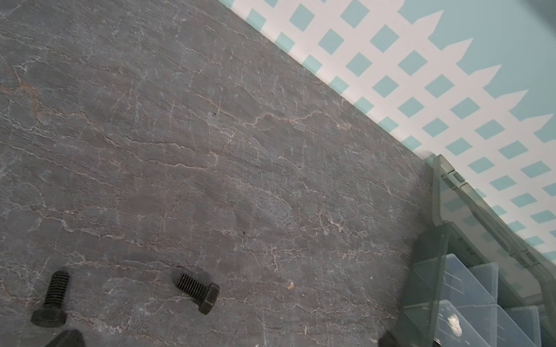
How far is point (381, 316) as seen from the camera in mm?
353

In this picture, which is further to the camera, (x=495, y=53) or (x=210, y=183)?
(x=495, y=53)

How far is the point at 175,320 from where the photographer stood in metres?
0.221

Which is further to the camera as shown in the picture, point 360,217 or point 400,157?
point 400,157

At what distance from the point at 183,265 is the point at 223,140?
143mm

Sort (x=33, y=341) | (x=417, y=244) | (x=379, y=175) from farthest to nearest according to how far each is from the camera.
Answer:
(x=379, y=175)
(x=417, y=244)
(x=33, y=341)

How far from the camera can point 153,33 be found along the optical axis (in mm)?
344

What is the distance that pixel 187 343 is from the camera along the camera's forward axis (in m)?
0.220

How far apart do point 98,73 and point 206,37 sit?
0.168m

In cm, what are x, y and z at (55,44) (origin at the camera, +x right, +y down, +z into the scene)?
(-22.0, -12.0, 26.1)

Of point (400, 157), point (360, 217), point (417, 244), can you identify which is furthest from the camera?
point (400, 157)

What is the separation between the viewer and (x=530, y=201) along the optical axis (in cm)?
66.2

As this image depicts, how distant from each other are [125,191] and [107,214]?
2.5 centimetres

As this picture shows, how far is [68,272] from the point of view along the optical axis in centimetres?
19.1

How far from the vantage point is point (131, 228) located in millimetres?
231

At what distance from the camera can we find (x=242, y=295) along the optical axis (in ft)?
0.870

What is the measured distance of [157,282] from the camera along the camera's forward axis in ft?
0.738

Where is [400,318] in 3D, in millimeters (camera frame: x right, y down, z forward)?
(135, 156, 362)

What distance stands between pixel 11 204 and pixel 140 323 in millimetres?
127

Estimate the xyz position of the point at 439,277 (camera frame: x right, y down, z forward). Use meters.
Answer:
(0.175, 0.110, 0.364)

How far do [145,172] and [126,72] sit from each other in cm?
11.4

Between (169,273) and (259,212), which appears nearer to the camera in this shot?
(169,273)

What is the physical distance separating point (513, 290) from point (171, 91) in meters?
0.500
